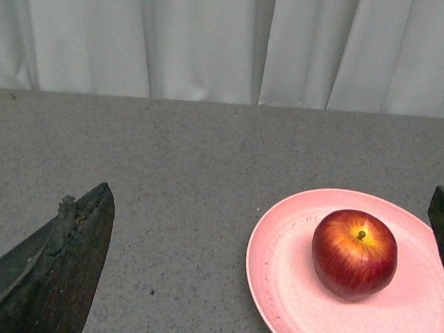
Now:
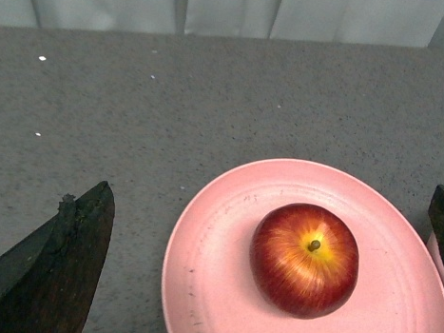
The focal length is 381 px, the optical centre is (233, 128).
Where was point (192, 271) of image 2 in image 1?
[266, 264]
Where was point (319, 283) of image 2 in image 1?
[365, 258]
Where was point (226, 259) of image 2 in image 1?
[293, 258]
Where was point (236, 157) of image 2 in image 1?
[300, 191]
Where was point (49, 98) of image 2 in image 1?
[159, 144]
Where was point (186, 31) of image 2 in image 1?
[260, 103]
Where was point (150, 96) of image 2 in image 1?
[233, 146]
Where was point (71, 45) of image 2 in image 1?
[174, 110]
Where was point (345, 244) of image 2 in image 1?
[385, 236]
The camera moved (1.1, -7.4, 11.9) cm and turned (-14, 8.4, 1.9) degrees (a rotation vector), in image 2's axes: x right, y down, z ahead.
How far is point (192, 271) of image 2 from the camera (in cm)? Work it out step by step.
In image 1: (266, 264)
Lens distortion: small
With the camera's turn undone = (266, 264) rotated by (14, -8.4, -1.9) degrees = (212, 165)
Disparity in y = 165 - 271 = -106 px
Pixels from centre = 165 - 128 = 37 px
Depth = (focal length · move down - pixels from centre · move ahead) / disparity = (381 · (-7.4) - 37 · 11.9) / (-106) = (-2819.4 - 440.3) / (-106) = -3259.7 / (-106) = 30.8 cm
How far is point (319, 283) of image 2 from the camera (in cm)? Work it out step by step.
In image 1: (365, 258)
Lens distortion: small
With the camera's turn undone = (365, 258) rotated by (14, -8.4, -1.9) degrees = (302, 154)
Disparity in y = 154 - 283 = -129 px
Pixels from centre = 154 - 128 = 26 px
Depth = (focal length · move down - pixels from centre · move ahead) / disparity = (381 · (-7.4) - 26 · 11.9) / (-129) = (-2819.4 - 309.4) / (-129) = -3128.8 / (-129) = 24.3 cm
